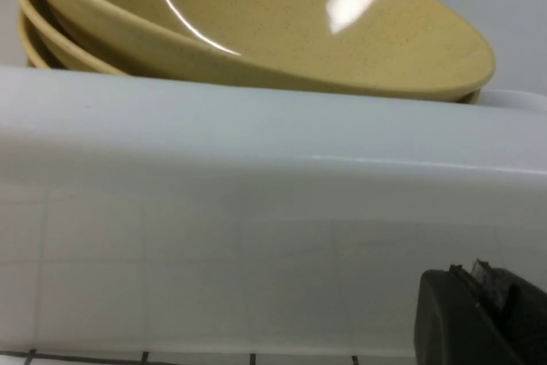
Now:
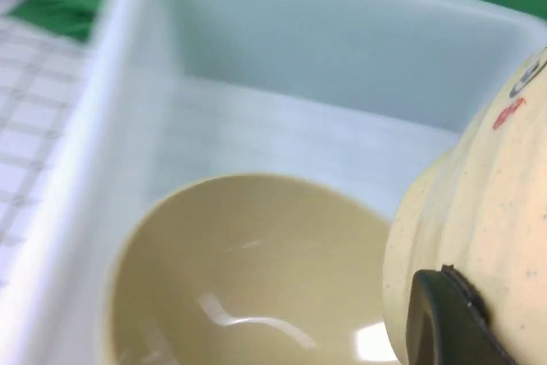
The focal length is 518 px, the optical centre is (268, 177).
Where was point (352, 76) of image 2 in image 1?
out of view
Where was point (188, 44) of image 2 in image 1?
out of view
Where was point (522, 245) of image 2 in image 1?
out of view
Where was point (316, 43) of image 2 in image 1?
out of view
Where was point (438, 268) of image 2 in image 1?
moved
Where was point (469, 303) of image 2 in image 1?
on the gripper
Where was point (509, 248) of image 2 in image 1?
out of view
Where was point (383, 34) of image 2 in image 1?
out of view
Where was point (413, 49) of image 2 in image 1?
out of view
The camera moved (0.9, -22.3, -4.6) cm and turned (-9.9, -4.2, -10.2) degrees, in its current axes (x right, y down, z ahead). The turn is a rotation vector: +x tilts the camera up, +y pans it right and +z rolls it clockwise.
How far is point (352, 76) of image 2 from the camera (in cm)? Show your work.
In image 1: out of view, so can't triangulate
Depth by eye ≈ 58.9 cm
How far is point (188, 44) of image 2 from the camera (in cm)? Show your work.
In image 1: out of view, so can't triangulate
Depth by eye ≈ 57.0 cm
